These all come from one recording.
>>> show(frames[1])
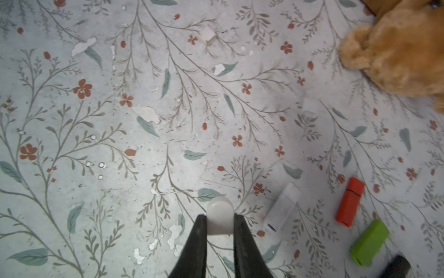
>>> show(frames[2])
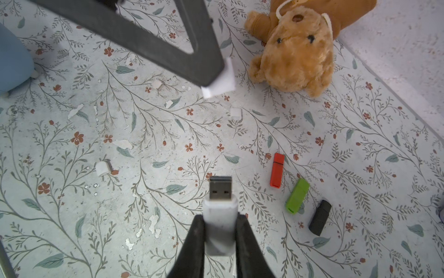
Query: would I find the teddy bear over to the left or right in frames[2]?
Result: Right
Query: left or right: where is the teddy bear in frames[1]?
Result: Right
